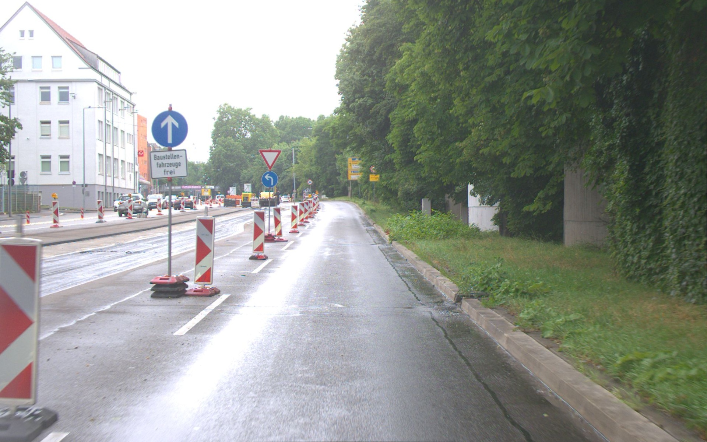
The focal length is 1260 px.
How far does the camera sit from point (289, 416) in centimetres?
909

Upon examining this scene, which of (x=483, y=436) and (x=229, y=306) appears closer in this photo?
(x=483, y=436)

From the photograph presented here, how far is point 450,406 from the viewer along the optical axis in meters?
9.58

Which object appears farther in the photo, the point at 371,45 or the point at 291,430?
the point at 371,45

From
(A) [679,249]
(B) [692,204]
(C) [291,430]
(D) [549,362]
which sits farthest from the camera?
(A) [679,249]

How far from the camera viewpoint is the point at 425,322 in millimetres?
16434

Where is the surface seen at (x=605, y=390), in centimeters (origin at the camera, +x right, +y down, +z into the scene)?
(190, 129, 945)

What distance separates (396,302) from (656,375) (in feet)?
34.3

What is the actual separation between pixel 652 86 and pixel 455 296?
460 centimetres

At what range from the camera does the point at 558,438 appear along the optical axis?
8313mm

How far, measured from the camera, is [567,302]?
16089mm

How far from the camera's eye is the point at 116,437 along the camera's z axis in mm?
8324

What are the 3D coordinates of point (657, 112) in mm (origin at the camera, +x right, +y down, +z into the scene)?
(4924, -1668, 20293)

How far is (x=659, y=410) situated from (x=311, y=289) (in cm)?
1396

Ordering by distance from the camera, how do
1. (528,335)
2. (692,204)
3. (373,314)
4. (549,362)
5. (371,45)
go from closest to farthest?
(549,362) → (528,335) → (692,204) → (373,314) → (371,45)

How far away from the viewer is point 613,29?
15.3 meters

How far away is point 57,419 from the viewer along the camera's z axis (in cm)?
848

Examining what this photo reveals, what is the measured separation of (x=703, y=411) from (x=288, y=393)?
11.7 ft

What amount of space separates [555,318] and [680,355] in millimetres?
3306

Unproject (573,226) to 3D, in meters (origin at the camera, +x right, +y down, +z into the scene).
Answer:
(6.91, 0.31, 39.19)

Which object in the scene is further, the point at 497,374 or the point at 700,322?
the point at 700,322

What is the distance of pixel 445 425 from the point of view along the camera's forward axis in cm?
877

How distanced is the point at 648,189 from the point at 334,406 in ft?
39.9
